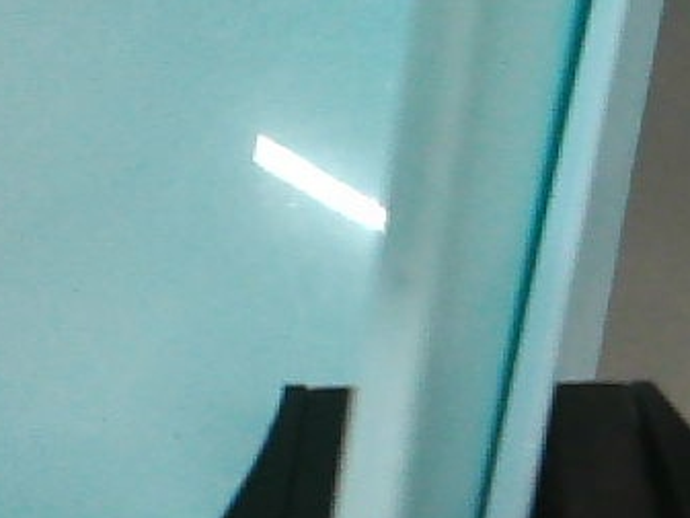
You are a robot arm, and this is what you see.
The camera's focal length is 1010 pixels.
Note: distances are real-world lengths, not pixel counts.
direct distance the spot at pixel (189, 438)–the spot at pixel (612, 490): 0.144 m
distance camera to the spot at pixel (319, 13): 0.210 m
farther from viewpoint the spot at pixel (17, 50) vs the spot at pixel (612, 490): the spot at pixel (17, 50)
d(the spot at pixel (17, 50), the spot at pixel (319, 13)): 0.061 m
the spot at pixel (175, 68) z-depth: 0.210 m
depth of the spot at pixel (189, 438): 0.223 m
